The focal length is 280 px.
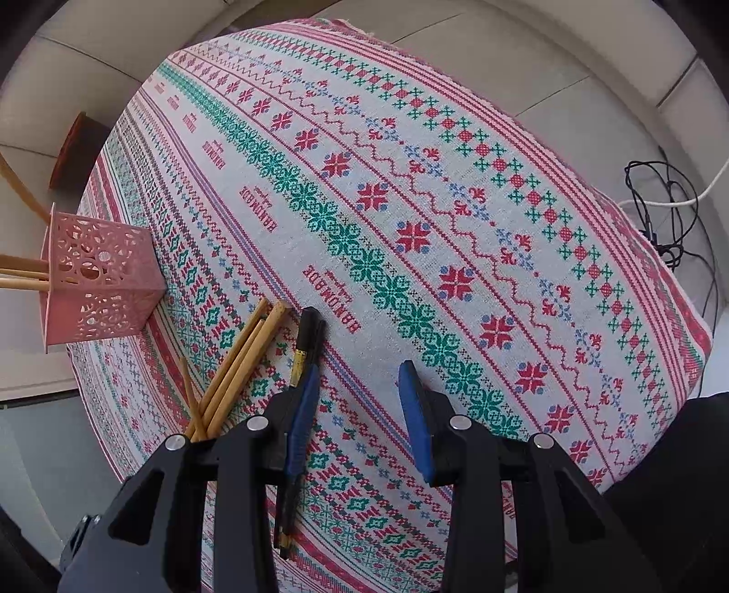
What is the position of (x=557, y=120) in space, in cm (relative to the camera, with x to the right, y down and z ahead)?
(32.6, -29.9, 30.4)

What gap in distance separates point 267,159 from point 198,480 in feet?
0.542

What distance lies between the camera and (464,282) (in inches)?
4.61

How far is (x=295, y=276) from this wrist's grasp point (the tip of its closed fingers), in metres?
0.061

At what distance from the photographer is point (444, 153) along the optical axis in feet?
0.387

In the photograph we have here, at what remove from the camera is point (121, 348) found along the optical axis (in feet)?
0.679

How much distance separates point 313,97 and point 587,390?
0.223 meters

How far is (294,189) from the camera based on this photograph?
0.466 ft

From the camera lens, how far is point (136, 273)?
155mm

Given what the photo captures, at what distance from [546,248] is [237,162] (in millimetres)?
185

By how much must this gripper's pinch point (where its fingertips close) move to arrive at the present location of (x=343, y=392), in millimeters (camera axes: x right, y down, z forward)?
(-9, 8, 5)

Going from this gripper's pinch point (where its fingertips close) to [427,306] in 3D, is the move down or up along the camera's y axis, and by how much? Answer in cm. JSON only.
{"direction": "up", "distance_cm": 3.4}

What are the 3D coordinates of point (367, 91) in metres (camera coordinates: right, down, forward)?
(0.005, -0.122, 0.129)

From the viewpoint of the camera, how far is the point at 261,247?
0.149 m

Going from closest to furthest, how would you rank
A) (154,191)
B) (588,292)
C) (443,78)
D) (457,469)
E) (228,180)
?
(457,469), (588,292), (443,78), (228,180), (154,191)

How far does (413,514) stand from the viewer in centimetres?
12.2

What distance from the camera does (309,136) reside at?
0.140 m

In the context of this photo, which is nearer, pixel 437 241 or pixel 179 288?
pixel 437 241

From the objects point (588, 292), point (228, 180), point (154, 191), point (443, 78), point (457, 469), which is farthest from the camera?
point (154, 191)

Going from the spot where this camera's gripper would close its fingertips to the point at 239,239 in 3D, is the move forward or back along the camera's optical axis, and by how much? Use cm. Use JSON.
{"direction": "forward", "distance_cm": 2.5}

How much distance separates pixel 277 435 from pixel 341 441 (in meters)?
0.070

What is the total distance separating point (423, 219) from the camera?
12.2 cm

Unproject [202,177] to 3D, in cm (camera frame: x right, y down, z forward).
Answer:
(-11.4, -9.0, 16.7)

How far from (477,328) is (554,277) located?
0.044m

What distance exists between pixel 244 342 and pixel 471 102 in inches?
7.21

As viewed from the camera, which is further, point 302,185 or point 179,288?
point 179,288

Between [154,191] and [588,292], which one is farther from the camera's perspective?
[154,191]
